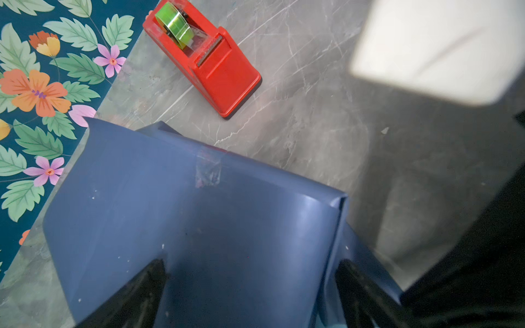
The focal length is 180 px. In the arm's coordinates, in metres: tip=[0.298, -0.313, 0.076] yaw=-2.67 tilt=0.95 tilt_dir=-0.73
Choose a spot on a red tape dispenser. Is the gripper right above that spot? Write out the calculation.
Red tape dispenser: at (201, 48)
Where the gripper would land: (250, 271)
Gap right in the image ≈ -0.043 m
Gap up in the image ≈ 0.166 m
Image right, in the arm's axes = (cos(yaw), sin(yaw)) = (cos(-2.67), sin(-2.67)) = (-0.891, -0.454)
Image up, in the arm's axes = (-sin(yaw), cos(yaw)) = (0.454, -0.891)
Move = gap right × image right + gap up × image up = -0.043 × (-0.891, -0.454) + 0.166 × (0.454, -0.891) = (0.114, -0.128) m
New position = tip + move = (0.298, -0.313) + (0.114, -0.128) = (0.412, -0.441) m
Length of the move = √(0.114² + (-0.128)²) = 0.171 m
Lined up (within 0.02 m)? 0.171 ≥ 0.02, so no
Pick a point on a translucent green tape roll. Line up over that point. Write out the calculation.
Translucent green tape roll: at (168, 16)
Where the gripper would land: (250, 271)
Gap right in the image ≈ -0.085 m
Gap up in the image ≈ 0.223 m
Image right, in the arm's axes = (cos(yaw), sin(yaw)) = (cos(-2.67), sin(-2.67)) = (-0.891, -0.454)
Image up, in the arm's axes = (-sin(yaw), cos(yaw)) = (0.454, -0.891)
Move = gap right × image right + gap up × image up = -0.085 × (-0.891, -0.454) + 0.223 × (0.454, -0.891) = (0.177, -0.160) m
New position = tip + move = (0.298, -0.313) + (0.177, -0.160) = (0.475, -0.473) m
Length of the move = √(0.177² + (-0.160)²) = 0.239 m
Lined up to begin with (within 0.02 m)? 0.239 ≥ 0.02, so no
